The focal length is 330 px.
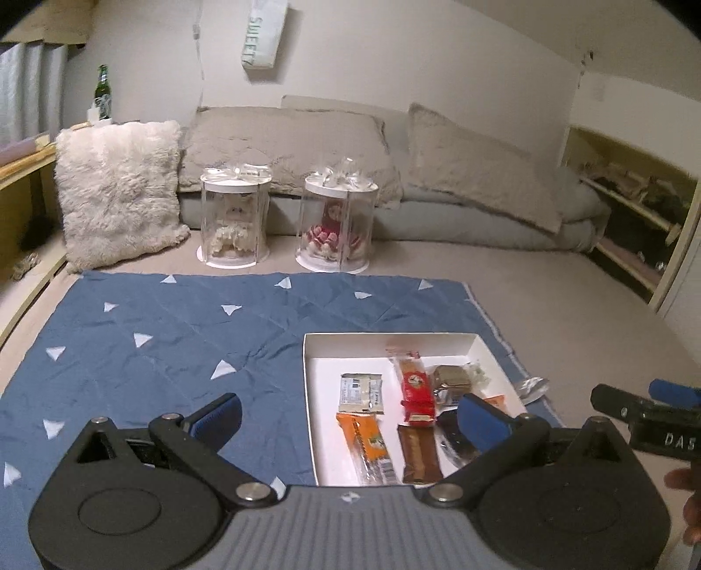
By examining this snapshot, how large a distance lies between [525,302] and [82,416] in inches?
41.41

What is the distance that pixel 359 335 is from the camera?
545 mm

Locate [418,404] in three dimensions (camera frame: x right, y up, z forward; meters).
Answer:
(0.102, -0.127, 0.468)

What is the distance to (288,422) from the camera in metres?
0.446

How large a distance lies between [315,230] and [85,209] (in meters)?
0.612

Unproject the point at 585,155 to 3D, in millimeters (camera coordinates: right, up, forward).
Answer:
(1317, 918, 1299)

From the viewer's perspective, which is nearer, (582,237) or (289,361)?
(289,361)

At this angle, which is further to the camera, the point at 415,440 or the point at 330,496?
the point at 415,440

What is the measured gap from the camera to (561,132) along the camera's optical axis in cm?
124.8

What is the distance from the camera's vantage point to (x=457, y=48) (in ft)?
3.184

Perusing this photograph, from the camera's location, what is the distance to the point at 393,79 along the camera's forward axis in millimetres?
1046

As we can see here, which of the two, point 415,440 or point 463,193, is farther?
point 463,193

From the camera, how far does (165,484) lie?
0.184ft

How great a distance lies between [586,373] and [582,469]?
770 mm

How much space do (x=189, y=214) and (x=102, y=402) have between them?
66.4cm

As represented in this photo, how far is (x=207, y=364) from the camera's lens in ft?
1.642

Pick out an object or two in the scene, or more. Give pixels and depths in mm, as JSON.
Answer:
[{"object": "orange bar", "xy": [366, 444], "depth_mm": 392}, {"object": "red packet", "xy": [416, 387], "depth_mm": 486}, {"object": "pillows", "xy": [288, 145], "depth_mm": 905}, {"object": "white box", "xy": [309, 394], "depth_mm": 487}, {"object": "blue quilted mat", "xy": [184, 333], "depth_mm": 541}, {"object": "brown bar", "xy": [420, 451], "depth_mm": 411}]

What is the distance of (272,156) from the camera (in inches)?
34.29
